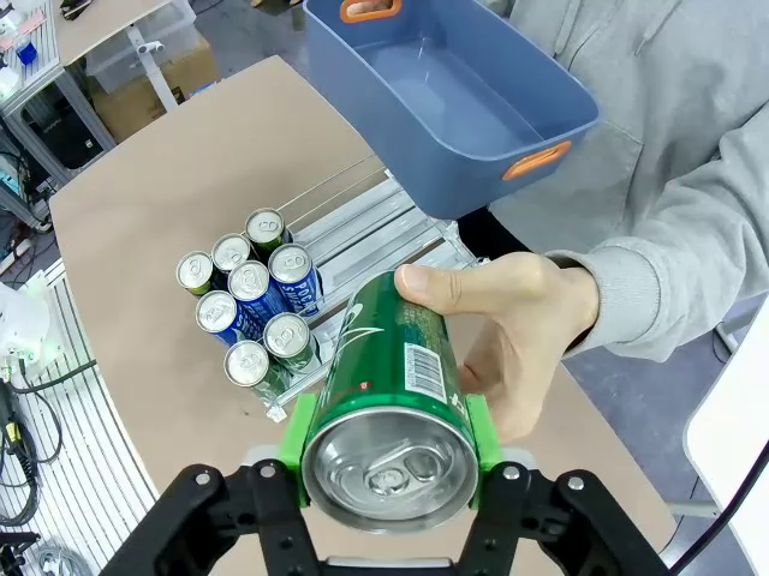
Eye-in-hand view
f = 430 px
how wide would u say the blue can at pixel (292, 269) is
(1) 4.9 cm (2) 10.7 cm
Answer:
1
